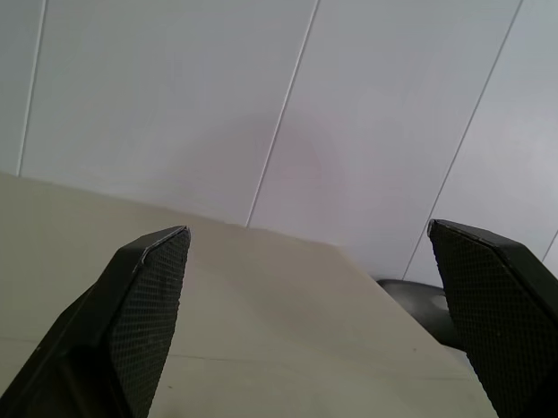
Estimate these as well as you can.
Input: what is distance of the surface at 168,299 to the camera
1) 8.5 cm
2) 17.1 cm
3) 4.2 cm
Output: 1)
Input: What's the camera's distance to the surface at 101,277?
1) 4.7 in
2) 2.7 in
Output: 2)
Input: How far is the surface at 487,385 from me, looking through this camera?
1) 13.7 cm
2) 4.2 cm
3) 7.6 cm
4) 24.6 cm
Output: 3)
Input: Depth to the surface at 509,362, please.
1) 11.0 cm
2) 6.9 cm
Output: 2)
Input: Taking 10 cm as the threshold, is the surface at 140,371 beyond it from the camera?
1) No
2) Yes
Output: 1)
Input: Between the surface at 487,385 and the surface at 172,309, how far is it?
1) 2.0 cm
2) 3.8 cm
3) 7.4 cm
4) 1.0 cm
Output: 3)
